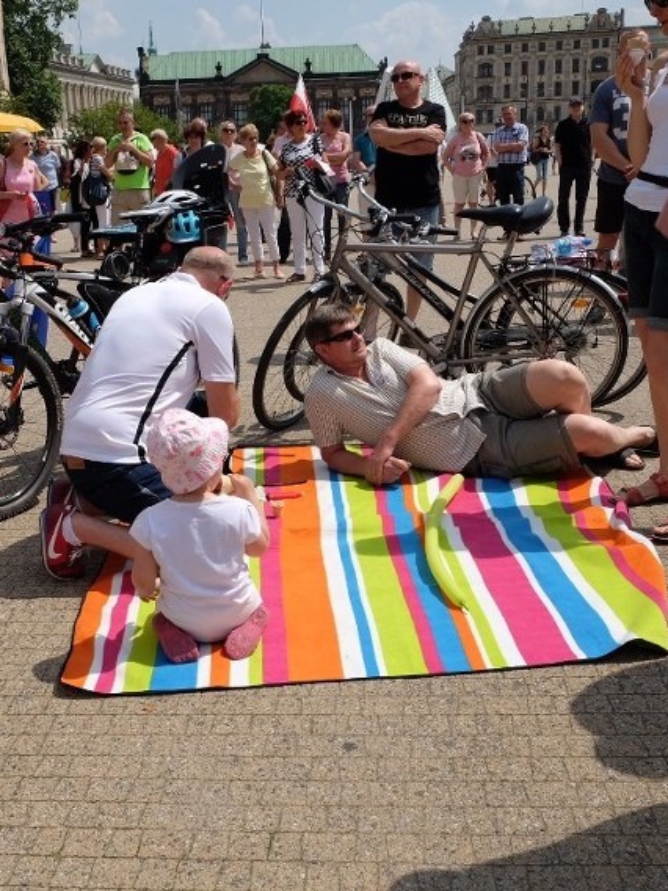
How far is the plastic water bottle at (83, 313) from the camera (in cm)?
546.9
